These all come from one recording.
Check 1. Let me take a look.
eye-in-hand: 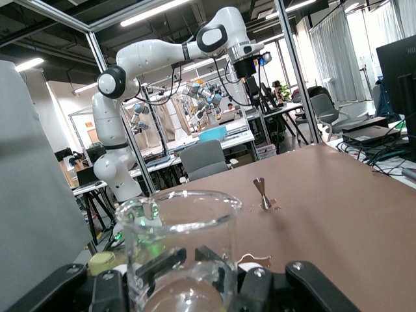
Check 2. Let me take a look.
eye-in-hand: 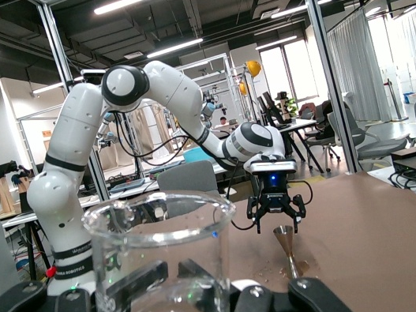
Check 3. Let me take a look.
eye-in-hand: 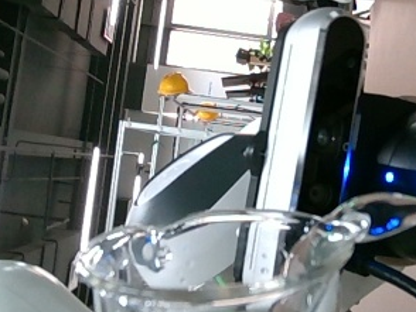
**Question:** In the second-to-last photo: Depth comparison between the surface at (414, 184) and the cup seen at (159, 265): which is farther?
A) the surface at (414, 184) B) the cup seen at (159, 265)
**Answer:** A

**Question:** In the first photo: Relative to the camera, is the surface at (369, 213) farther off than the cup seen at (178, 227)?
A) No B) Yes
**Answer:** B

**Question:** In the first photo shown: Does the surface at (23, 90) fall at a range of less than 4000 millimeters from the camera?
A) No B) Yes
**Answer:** B

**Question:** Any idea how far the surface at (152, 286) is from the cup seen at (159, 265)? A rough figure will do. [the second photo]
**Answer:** 7 millimeters.

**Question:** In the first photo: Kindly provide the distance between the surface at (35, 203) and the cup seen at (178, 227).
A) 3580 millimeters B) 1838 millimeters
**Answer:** B

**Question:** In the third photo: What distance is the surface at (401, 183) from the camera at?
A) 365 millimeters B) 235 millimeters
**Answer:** B

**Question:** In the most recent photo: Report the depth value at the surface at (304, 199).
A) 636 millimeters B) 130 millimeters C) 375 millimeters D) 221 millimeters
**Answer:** D

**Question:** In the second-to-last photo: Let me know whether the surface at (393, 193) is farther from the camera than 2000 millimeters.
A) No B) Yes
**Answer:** A

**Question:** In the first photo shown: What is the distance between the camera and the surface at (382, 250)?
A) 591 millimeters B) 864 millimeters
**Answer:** A

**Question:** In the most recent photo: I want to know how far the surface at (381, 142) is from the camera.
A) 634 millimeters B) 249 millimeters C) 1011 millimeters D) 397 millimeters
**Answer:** B

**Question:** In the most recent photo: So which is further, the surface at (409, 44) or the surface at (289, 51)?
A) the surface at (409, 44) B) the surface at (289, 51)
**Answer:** A

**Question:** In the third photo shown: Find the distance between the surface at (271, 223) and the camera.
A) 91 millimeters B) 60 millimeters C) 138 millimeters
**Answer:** C

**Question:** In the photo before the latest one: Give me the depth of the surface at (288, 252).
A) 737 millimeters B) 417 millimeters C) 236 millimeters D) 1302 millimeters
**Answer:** A

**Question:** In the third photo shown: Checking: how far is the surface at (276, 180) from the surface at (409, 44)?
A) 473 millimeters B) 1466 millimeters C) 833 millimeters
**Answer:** C

